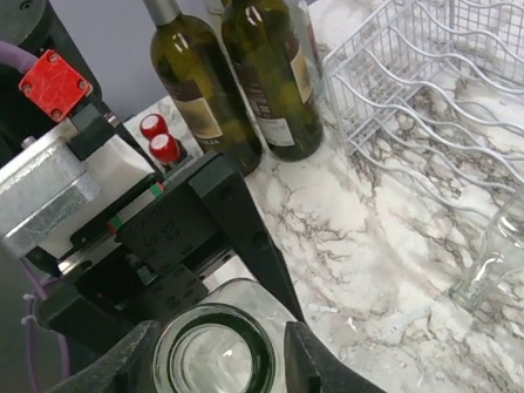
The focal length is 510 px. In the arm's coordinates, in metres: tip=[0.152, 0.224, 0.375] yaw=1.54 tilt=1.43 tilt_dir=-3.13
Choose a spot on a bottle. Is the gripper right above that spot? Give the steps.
Bottle: pixel (257, 31)
Where the gripper would land: (226, 330)
Gap right in the picture: about -0.032 m, after correcting for the viewing angle (in raw pixels, the point is right of the landing spot)
Gap up in the picture: about 0.393 m
Picture right, in the arm's axes = (cos(yaw), sin(yaw)) = (cos(1.54), sin(1.54)) = (0.031, 1.000)
Picture up, in the arm's axes = (-sin(yaw), cos(yaw)) = (-1.000, 0.031)
Move = gap right * picture right + gap up * picture up = -0.032 * (0.031, 1.000) + 0.393 * (-1.000, 0.031) = (-0.394, -0.020) m
Goal = tip + move = (0.152, 0.224) + (-0.394, -0.020) = (-0.242, 0.204) m
Distance to move = sqrt((-0.394)^2 + (-0.020)^2) = 0.395 m
Lined up (within 0.02 m)? 0.395 >= 0.02, so no
